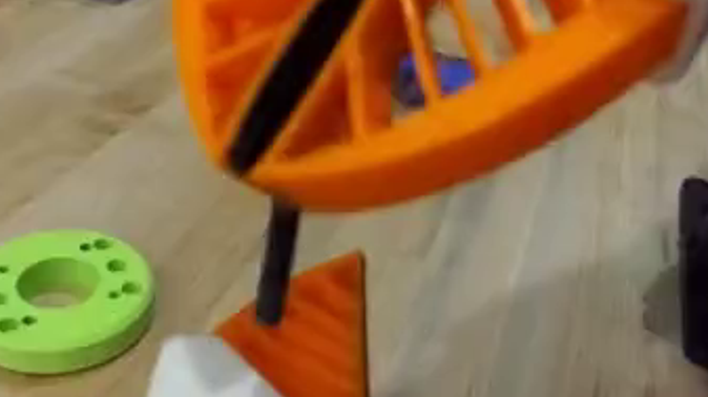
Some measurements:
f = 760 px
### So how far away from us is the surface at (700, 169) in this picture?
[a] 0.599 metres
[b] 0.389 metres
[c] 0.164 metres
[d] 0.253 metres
[a]

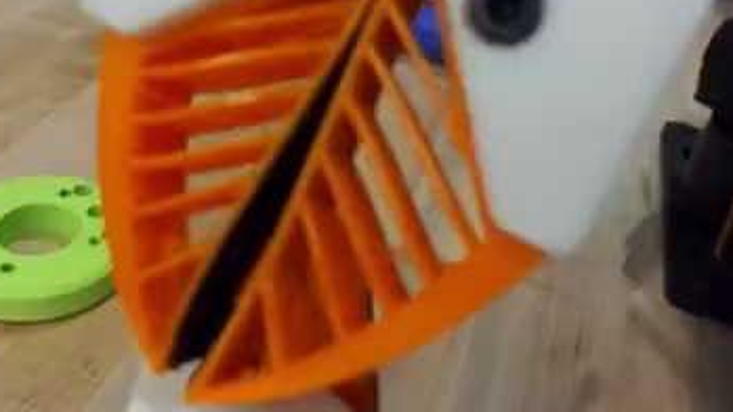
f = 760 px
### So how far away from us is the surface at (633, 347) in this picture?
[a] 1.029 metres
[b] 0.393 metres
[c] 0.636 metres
[b]

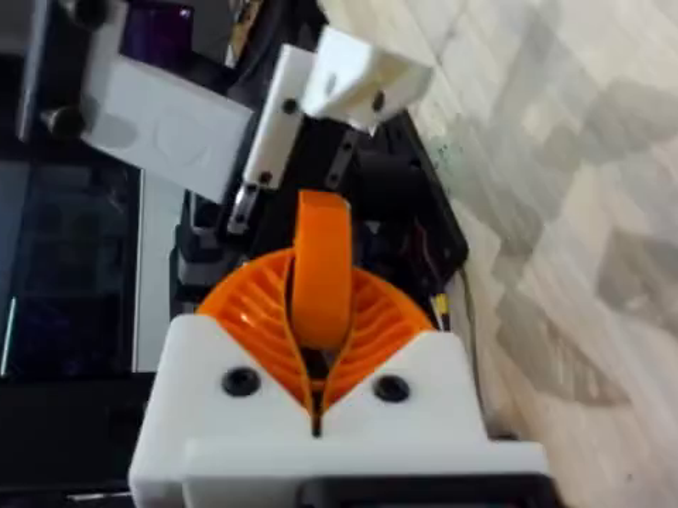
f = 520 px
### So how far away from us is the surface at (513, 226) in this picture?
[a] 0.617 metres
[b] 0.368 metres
[b]

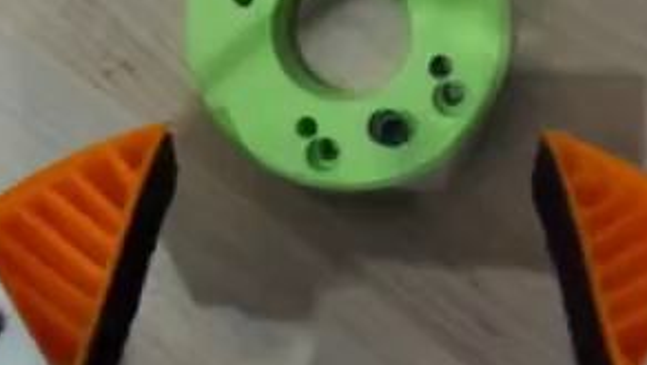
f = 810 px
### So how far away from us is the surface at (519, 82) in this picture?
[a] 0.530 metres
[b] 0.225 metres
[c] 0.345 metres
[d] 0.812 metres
[b]

